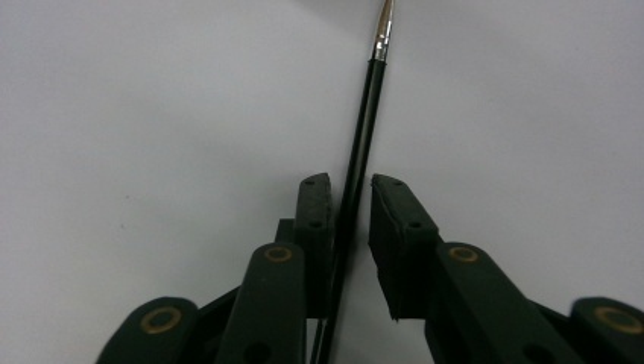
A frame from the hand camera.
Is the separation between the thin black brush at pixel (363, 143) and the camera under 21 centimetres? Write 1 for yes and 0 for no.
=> 1
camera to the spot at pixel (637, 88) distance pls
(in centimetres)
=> 11.4 centimetres
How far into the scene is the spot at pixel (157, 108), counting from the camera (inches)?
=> 4.3 inches
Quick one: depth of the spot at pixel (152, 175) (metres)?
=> 0.110 metres
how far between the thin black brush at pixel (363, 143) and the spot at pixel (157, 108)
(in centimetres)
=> 7.0 centimetres
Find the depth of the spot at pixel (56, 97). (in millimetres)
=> 110 millimetres
